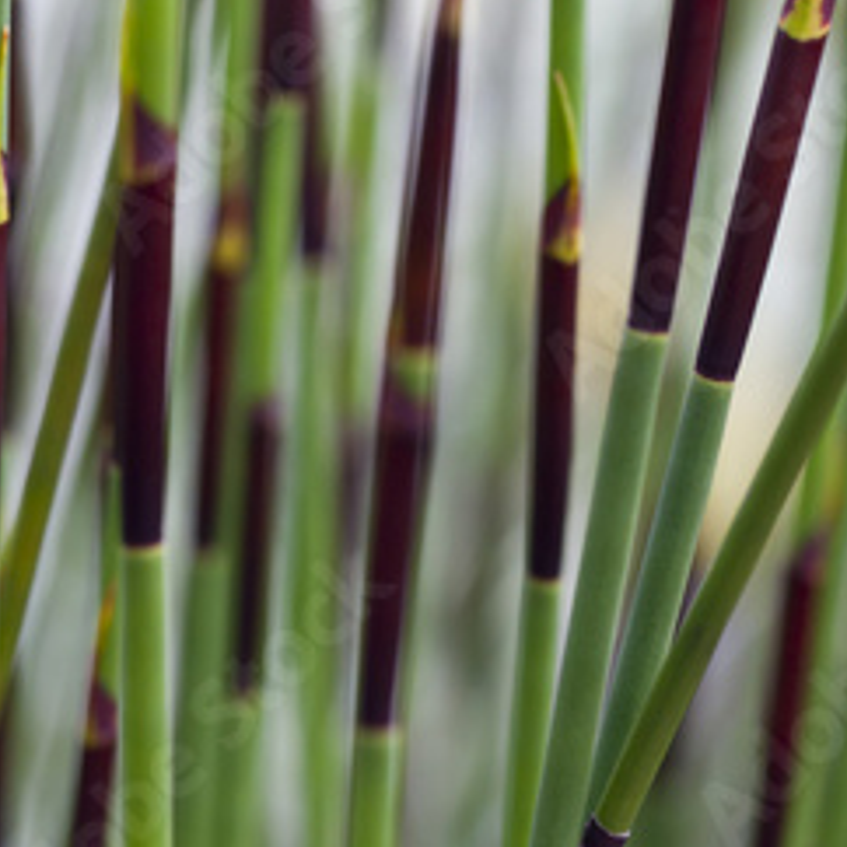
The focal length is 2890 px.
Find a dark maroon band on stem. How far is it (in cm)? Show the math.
Location: (145, 327)
Edges: (138, 547), (148, 113)
Span in the image = √((148 − 138)² + (547 − 113)²) = 434 px
True span ≈ 4.6 cm
Depth = focal length × true span / span in the image = 2890 × 4.6 / 434 = 30.6 cm
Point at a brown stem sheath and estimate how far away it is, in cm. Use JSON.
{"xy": [680, 127], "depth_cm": 30.9}
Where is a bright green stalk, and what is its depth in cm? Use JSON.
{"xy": [145, 488], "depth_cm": 31.0}
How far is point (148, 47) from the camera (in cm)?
29.3
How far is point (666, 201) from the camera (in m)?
0.31
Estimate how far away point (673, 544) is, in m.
0.31
